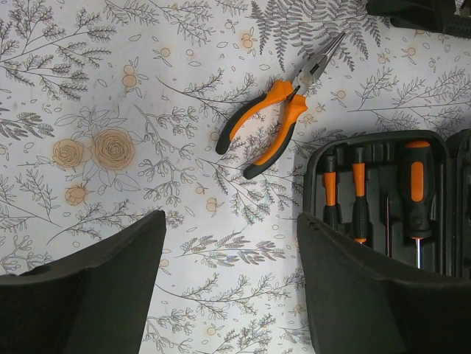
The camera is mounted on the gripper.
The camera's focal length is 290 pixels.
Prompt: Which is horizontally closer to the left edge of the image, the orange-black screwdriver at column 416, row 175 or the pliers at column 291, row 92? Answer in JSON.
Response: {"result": "the pliers"}

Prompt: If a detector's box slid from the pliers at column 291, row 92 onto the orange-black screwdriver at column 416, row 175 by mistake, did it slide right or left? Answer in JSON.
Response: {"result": "right"}

